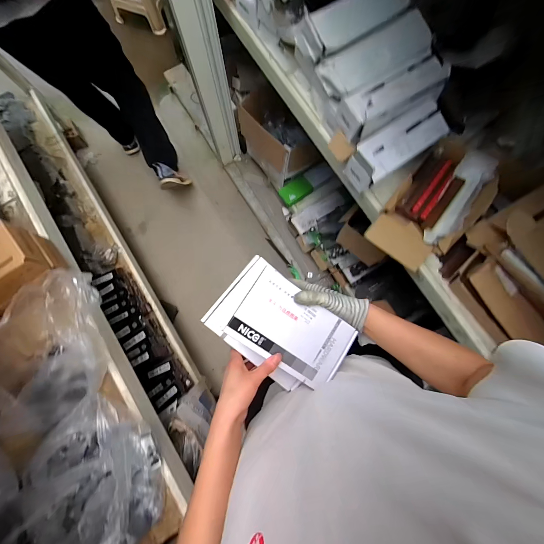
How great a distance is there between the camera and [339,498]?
0.21m

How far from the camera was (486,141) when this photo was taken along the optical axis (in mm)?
731

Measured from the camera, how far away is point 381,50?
614mm

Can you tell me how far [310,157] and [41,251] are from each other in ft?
3.53

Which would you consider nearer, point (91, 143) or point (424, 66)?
point (424, 66)

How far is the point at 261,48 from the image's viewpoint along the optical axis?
2.519 ft

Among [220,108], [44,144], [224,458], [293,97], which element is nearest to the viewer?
[224,458]

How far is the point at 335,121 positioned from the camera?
26.17 inches

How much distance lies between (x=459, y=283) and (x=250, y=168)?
1147 mm

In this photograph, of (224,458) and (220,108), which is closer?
(224,458)

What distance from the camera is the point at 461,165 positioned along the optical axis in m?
0.63

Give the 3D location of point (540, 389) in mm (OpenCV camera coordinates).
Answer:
(219, 96, 209)

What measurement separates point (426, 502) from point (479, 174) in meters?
0.71

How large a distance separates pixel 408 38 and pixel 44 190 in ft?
4.51

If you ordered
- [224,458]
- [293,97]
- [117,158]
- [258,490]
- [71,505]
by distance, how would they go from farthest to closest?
[117,158] > [293,97] > [71,505] > [224,458] > [258,490]

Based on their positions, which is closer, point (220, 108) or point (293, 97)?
point (293, 97)

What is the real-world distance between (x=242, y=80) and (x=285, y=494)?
157.3cm

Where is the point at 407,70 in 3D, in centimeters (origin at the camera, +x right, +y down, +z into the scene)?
(31.4, -46.9, 59.5)

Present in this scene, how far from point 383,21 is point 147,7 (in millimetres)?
1848

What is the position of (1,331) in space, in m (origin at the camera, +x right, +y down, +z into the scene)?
(-0.509, 0.112, 0.482)

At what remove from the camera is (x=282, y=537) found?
213mm

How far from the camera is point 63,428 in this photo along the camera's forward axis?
19.78 inches

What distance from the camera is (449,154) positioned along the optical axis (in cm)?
63.5
